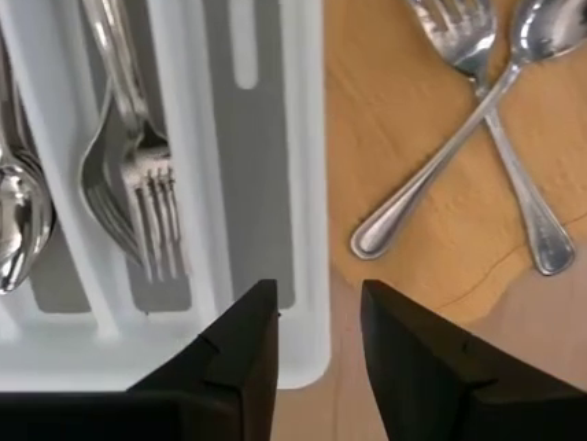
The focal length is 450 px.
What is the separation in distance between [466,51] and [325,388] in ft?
0.67

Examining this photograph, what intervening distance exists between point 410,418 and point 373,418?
9.10 inches

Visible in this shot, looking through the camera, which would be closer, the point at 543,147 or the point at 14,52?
the point at 14,52

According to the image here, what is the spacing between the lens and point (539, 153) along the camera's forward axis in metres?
0.23

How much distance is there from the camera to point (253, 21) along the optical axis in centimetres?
20.4

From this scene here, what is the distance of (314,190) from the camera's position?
0.19 metres

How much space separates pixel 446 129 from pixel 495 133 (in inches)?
0.94

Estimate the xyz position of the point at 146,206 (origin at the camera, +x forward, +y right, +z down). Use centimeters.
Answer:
(21.0, -7.0, -0.7)

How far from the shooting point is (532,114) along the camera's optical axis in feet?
0.72

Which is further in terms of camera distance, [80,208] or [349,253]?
[349,253]

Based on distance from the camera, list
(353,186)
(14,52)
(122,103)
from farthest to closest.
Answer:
1. (353,186)
2. (122,103)
3. (14,52)

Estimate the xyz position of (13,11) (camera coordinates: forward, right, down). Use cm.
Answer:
(17.4, -11.2, -8.3)

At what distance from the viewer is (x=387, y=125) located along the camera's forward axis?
0.726ft

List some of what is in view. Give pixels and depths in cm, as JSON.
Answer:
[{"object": "spoon", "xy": [4, 223], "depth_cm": 20.7}, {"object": "fork", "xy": [137, 161], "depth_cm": 20.4}]

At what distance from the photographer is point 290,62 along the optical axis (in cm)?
20.9

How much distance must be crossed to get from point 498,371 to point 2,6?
208mm

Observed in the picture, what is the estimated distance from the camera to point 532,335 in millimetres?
265

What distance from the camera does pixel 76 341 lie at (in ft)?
0.82
